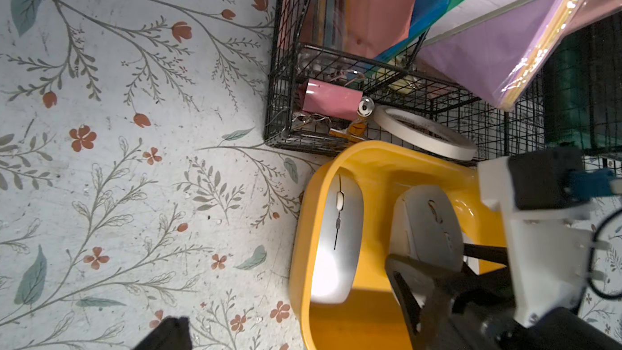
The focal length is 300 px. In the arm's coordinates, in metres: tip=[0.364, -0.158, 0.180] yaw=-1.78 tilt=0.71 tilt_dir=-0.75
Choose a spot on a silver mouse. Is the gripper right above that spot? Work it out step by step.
Silver mouse: at (338, 252)
Spot straight below the gripper: (226, 251)
Gap right in the image ≈ 0.085 m
Gap up in the image ≈ -0.001 m
Image right, in the arm's axes = (cos(yaw), sin(yaw)) = (cos(-1.78), sin(-1.78)) = (-0.208, -0.978)
Image up, in the arm's axes = (-sin(yaw), cos(yaw)) = (0.978, -0.208)
Move = gap right × image right + gap up × image up = 0.085 × (-0.208, -0.978) + (-0.001) × (0.978, -0.208) = (-0.019, -0.083) m
New position = tip + move = (0.364, -0.158) + (-0.019, -0.083) = (0.345, -0.241) m
Length of the move = √((-0.019)² + (-0.083)²) = 0.085 m
Lined up (within 0.02 m)? 0.085 ≥ 0.02, so no
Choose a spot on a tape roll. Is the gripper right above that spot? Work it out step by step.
Tape roll: at (436, 141)
Spot straight below the gripper: (226, 251)
Gap right in the image ≈ 0.139 m
Gap up in the image ≈ 0.080 m
Image right, in the arm's axes = (cos(yaw), sin(yaw)) = (cos(-1.78), sin(-1.78)) = (-0.208, -0.978)
Image up, in the arm's axes = (-sin(yaw), cos(yaw)) = (0.978, -0.208)
Move = gap right × image right + gap up × image up = 0.139 × (-0.208, -0.978) + 0.080 × (0.978, -0.208) = (0.049, -0.153) m
New position = tip + move = (0.364, -0.158) + (0.049, -0.153) = (0.413, -0.311) m
Length of the move = √(0.049² + (-0.153)²) = 0.161 m
Lined up (within 0.02 m)? 0.161 ≥ 0.02, so no
